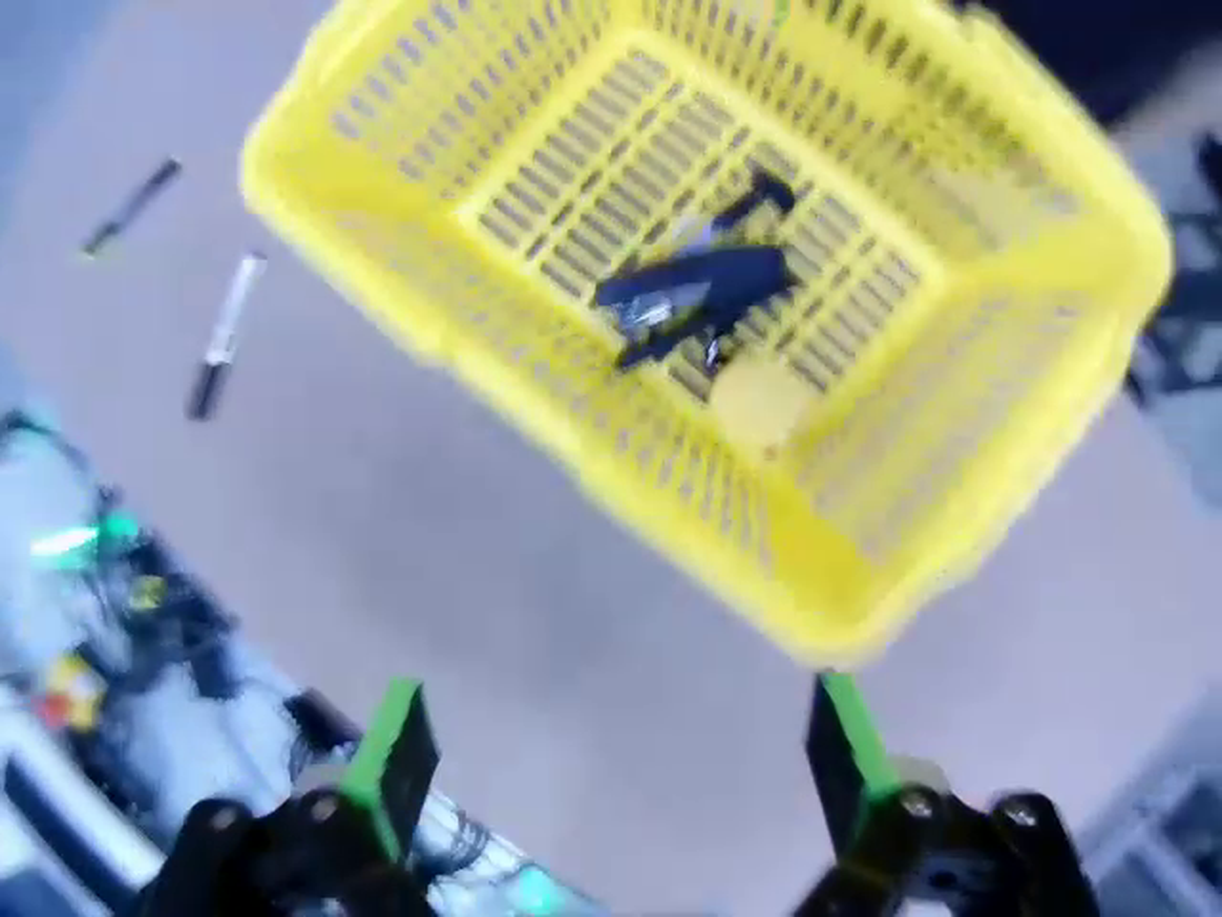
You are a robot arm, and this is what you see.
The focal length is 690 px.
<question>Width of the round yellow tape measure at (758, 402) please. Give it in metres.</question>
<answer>From the image, the width of the round yellow tape measure at (758, 402) is estimated at 0.058m.</answer>
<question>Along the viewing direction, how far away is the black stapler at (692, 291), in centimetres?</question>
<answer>Seen from the camera, the black stapler at (692, 291) lies at a depth of 38.5cm.</answer>
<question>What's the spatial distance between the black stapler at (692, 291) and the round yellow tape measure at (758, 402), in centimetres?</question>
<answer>The direct distance between the black stapler at (692, 291) and the round yellow tape measure at (758, 402) works out to 8.8cm.</answer>
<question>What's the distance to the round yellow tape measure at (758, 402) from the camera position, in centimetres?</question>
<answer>The round yellow tape measure at (758, 402) appears at a camera distance of 43.0cm.</answer>
